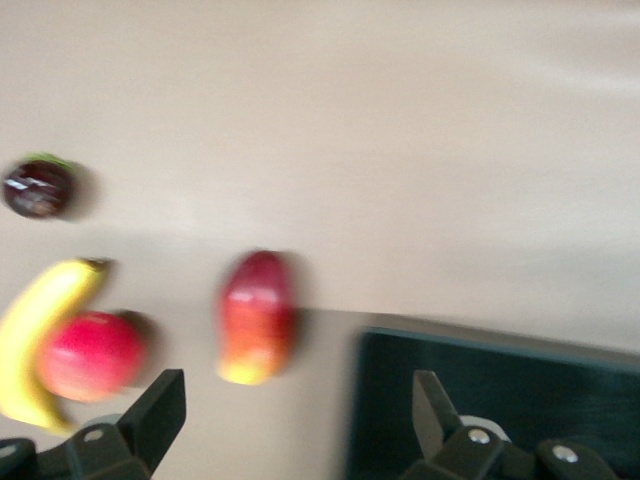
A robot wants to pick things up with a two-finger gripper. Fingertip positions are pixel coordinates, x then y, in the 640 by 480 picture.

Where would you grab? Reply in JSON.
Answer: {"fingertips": [[79, 310], [113, 400]]}

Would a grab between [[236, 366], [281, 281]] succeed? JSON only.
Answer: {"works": false, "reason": "too_narrow"}

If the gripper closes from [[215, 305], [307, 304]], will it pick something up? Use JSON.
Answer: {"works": true}

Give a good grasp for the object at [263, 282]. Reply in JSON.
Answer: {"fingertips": [[217, 314], [306, 316]]}

